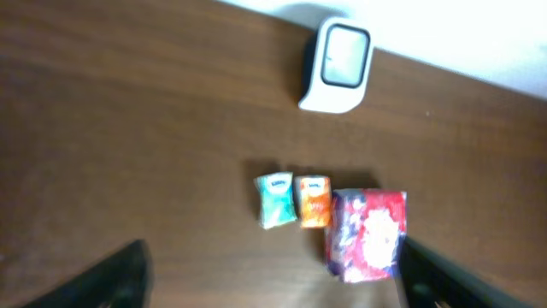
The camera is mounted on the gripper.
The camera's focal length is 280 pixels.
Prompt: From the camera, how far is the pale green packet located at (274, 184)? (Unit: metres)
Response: 0.396 m.

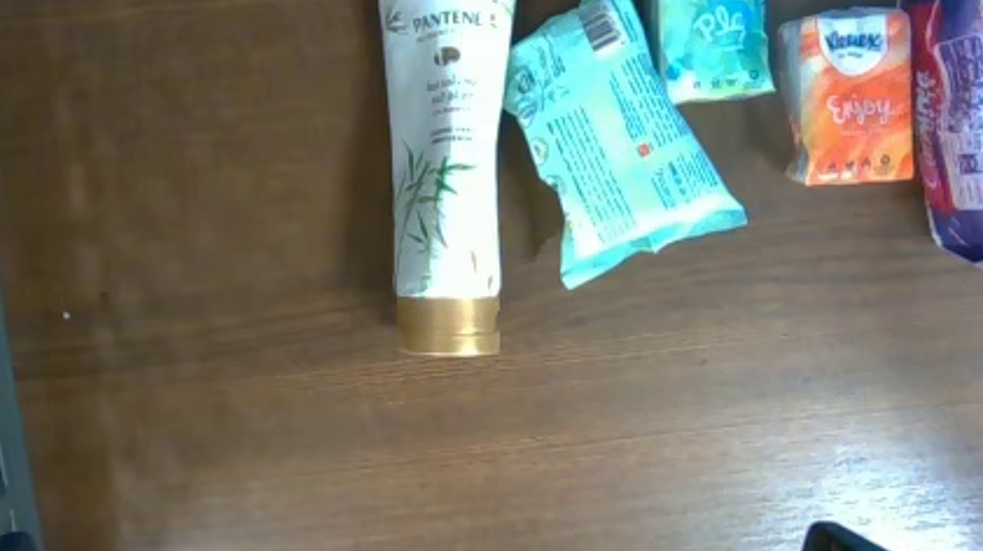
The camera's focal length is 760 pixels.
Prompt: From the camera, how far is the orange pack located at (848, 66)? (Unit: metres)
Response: 0.333 m.

